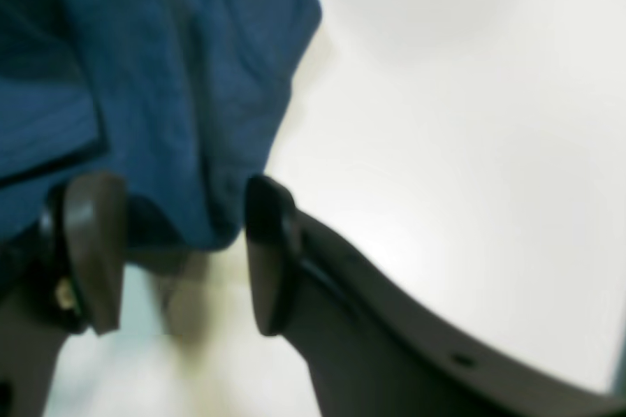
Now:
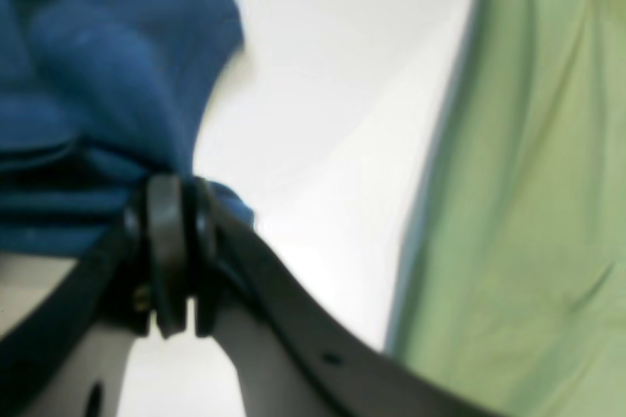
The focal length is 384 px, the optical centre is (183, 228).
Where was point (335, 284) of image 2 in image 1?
[563, 169]
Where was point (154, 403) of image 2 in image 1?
[264, 360]
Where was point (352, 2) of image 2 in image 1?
out of view
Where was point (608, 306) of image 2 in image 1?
out of view
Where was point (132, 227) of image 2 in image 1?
on the gripper
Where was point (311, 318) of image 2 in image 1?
on the gripper
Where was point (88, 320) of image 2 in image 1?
on the gripper
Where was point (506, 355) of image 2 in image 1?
out of view
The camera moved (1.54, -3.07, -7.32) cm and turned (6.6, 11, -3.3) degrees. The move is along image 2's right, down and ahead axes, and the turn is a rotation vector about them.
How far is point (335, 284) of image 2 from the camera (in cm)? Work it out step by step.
Same point in image 1: (563, 169)
Lens distortion: too large to triangulate
Estimated depth ≈ 23.1 cm
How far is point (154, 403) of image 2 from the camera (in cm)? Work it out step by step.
Same point in image 1: (264, 360)
Lens distortion: small
Without the rotation = (264, 360) rotated by (-6.6, -11, 3.3) degrees = (182, 411)
Disparity in x = 182 - 154 = 28 px
Pixels from centre = 182 - 183 = -1 px
Depth = (focal length * move right - pixels from centre * move ahead) / disparity = (384 * 1.54 - (-1) * (-7.32)) / 28 = (591.36 - 7.32) / 28 = 584.04 / 28 = 20.9 cm
